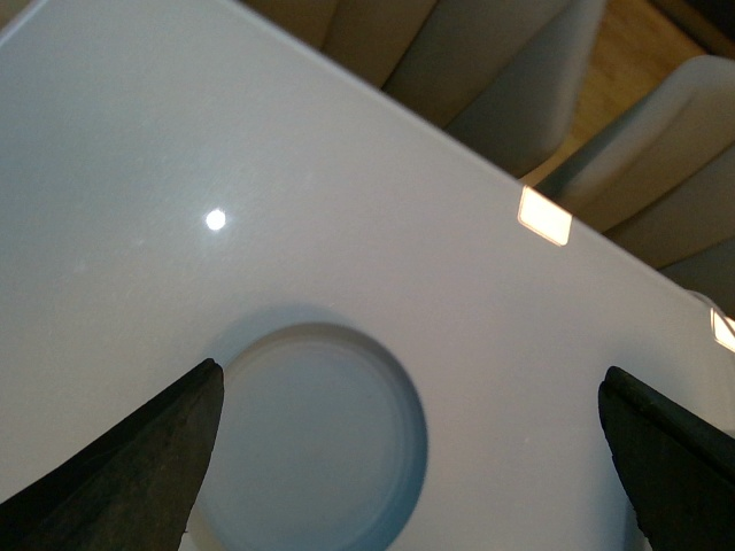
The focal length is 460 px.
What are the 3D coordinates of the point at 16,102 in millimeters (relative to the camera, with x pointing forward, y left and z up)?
(358, 276, 142)

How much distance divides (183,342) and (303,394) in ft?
0.344

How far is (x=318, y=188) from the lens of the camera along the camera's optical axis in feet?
1.486

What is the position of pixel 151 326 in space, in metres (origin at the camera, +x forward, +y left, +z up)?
(0.351, 0.166, -0.034)

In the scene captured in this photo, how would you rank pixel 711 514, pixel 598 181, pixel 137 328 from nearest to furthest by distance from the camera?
pixel 711 514
pixel 137 328
pixel 598 181

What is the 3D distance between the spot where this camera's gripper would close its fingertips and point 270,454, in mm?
291

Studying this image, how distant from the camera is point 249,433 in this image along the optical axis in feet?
1.161

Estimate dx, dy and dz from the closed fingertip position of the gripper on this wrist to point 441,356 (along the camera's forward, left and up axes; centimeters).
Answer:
(35.5, -6.5, -5.2)

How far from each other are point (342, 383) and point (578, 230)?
15.65 inches

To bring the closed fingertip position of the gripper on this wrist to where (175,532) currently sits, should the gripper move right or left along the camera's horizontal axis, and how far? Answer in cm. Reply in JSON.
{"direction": "left", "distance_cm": 4.4}

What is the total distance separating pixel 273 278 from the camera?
0.403m

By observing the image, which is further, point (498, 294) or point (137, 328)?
point (498, 294)

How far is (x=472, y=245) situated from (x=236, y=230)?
0.262m

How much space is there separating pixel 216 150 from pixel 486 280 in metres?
0.311

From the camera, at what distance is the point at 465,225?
0.524 m

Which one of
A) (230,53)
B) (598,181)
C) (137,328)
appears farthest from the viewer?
(598,181)

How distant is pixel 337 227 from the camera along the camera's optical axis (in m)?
0.448

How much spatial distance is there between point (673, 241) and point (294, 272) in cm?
71.7

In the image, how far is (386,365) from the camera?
421 millimetres

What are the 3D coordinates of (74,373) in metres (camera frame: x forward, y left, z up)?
(0.323, 0.208, -0.065)

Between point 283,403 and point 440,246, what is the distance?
23.9cm

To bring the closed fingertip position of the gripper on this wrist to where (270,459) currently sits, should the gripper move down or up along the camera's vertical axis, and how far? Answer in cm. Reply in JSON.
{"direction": "down", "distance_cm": 11.7}

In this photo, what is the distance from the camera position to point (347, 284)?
0.434 metres

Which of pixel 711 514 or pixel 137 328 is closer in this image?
pixel 711 514

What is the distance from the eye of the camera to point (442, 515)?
16.13 inches

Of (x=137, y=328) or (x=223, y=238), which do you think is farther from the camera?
(x=223, y=238)

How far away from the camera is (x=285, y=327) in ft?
1.240
